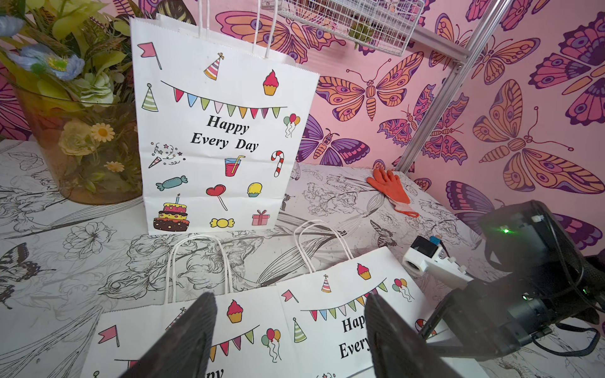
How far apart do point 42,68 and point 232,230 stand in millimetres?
299

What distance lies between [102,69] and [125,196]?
0.606 ft

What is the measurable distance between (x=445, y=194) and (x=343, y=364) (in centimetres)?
68.7

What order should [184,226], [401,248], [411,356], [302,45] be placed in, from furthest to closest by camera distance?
1. [302,45]
2. [401,248]
3. [184,226]
4. [411,356]

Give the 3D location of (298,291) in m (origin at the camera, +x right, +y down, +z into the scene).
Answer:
(0.008, 0.152, 0.323)

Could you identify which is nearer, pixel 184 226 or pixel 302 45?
pixel 184 226

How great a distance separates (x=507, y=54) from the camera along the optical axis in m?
0.59

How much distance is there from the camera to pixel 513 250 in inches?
10.45

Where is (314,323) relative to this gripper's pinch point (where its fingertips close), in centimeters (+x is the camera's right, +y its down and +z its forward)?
(3.0, 12.8, 19.6)

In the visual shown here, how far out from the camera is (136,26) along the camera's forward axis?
0.648 feet

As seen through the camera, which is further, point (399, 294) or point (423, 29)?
point (423, 29)

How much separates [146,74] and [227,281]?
0.857ft

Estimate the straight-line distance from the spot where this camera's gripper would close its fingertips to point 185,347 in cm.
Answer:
4.4

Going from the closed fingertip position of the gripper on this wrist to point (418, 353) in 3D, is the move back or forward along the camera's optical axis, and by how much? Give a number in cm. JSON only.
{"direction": "back", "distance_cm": 3.5}

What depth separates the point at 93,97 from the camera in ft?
0.95

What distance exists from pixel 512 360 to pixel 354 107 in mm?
600

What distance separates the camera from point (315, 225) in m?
0.45

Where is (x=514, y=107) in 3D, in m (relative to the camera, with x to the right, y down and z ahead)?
(0.605, -0.198, 0.577)

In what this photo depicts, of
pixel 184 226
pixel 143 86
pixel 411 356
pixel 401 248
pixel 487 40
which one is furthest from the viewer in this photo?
pixel 487 40

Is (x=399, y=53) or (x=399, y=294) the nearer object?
(x=399, y=294)

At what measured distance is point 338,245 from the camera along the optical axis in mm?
428

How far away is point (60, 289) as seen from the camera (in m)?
0.25

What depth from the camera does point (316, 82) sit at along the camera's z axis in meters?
0.27

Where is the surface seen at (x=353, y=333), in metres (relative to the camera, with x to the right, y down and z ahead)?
(0.084, 0.193, 0.296)

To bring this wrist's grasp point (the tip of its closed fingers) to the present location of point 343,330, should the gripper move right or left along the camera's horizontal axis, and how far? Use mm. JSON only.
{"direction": "right", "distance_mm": 71}

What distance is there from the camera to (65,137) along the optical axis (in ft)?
0.94

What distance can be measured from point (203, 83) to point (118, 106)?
0.16m
